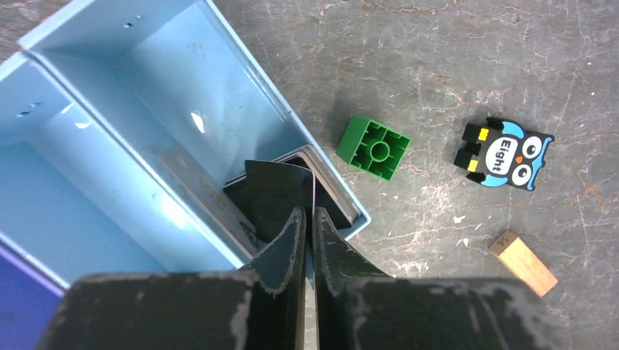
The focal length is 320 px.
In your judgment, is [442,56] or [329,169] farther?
[442,56]

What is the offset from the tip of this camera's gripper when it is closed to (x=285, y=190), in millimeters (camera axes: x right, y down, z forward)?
(-14, -10, 27)

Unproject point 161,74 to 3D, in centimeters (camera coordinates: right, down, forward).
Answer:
(-9.9, -6.6, 20.4)

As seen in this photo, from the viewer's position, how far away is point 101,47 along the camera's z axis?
170 mm

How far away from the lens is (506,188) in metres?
0.276

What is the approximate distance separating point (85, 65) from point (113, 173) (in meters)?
0.079

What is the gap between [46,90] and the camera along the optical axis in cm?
16.6

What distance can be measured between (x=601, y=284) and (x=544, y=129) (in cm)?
19.4

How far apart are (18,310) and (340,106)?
0.852 feet

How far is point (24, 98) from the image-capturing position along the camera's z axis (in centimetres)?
16.0

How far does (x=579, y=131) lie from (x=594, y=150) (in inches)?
1.07

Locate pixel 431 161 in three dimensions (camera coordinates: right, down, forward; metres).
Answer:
(0.095, -0.012, 0.256)

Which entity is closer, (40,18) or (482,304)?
(482,304)

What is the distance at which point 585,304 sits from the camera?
1.085 ft

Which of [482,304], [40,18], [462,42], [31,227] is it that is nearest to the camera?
[482,304]

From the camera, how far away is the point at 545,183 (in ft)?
0.922

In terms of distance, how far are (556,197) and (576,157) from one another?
0.039 m

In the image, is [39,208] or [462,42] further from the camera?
[462,42]

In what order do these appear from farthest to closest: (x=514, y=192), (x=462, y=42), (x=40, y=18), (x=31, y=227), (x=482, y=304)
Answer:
1. (x=514, y=192)
2. (x=462, y=42)
3. (x=40, y=18)
4. (x=31, y=227)
5. (x=482, y=304)

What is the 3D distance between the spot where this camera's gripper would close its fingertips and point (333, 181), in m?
0.034

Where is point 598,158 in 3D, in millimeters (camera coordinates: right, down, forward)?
(258, -16, 284)

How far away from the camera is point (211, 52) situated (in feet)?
0.675

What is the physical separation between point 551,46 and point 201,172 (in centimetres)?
28.4

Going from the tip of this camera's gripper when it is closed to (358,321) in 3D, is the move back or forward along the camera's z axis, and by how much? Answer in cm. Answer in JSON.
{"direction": "back", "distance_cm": 11.8}

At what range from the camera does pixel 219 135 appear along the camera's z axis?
0.723 feet

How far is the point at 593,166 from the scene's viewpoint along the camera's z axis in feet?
0.935

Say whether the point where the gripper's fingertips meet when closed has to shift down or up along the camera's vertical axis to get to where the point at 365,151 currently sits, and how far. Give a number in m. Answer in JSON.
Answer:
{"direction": "up", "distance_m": 0.035}
